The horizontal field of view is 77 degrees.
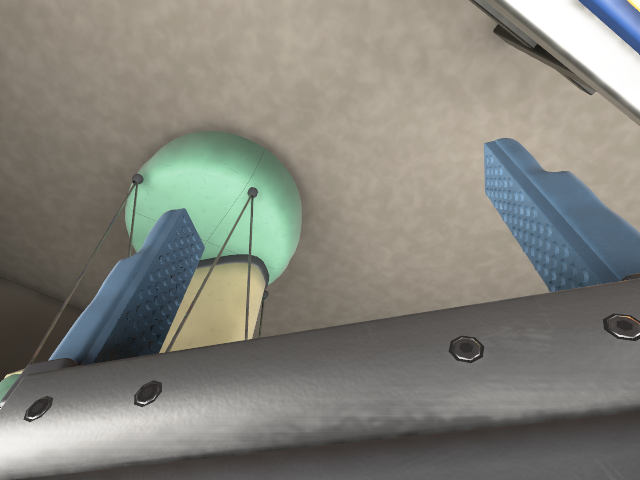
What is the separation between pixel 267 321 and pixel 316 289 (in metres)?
0.281

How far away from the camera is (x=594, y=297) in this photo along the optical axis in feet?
0.195

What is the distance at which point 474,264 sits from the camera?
1.461m

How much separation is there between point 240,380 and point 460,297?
160.5cm

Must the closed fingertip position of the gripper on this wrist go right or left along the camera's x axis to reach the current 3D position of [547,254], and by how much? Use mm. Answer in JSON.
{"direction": "right", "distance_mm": 52}

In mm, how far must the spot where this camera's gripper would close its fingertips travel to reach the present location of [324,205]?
1206

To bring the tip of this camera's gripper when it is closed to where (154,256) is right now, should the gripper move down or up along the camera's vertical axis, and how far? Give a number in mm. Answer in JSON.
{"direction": "down", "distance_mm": 20}

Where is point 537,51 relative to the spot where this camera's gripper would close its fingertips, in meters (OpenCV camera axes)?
(0.421, -0.354, 0.637)

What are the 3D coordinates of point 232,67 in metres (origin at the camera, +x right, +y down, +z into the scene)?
(-0.242, -0.478, 1.117)

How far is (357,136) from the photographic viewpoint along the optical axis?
3.971 feet

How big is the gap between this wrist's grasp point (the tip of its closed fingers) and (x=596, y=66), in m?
0.267

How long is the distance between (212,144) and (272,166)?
177 millimetres

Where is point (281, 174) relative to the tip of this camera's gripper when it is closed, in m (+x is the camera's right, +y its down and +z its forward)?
(-0.119, -0.179, 1.045)

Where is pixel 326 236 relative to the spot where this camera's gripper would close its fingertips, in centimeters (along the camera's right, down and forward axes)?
(1.9, 0.3, 127.4)

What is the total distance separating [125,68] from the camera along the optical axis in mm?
1134

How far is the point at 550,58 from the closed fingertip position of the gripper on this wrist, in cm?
78.7

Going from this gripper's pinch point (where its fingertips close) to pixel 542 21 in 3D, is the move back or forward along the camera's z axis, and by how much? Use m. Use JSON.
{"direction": "forward", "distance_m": 0.128}

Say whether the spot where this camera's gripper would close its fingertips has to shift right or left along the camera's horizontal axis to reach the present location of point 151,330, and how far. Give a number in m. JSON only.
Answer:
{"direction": "left", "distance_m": 0.054}

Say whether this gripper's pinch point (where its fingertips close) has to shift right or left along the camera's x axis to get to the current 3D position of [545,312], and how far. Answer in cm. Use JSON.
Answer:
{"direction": "right", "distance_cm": 2.9}

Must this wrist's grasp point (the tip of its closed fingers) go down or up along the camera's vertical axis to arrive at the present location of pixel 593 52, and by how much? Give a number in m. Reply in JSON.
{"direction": "up", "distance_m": 0.119}
